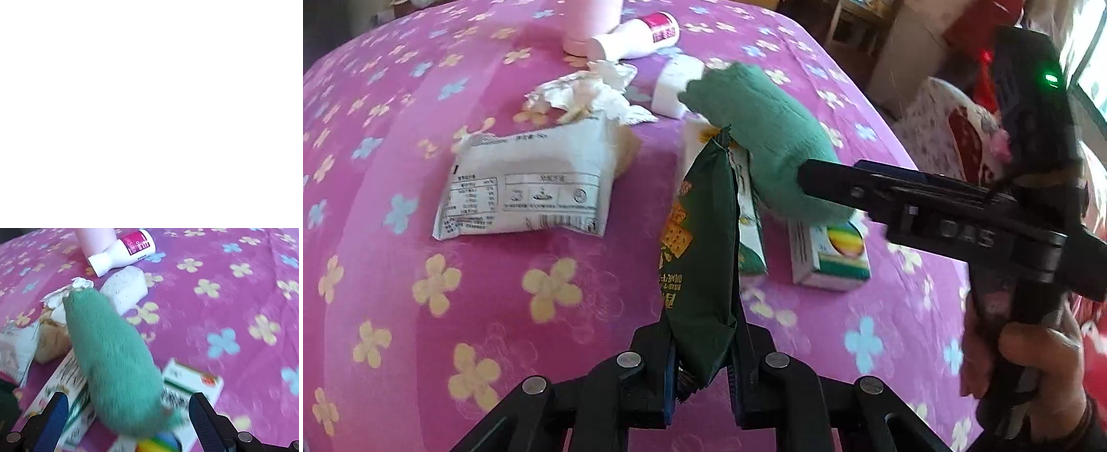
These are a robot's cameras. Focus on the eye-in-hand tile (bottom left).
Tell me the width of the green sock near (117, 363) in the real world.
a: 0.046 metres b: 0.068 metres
a
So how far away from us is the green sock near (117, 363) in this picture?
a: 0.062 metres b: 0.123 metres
b
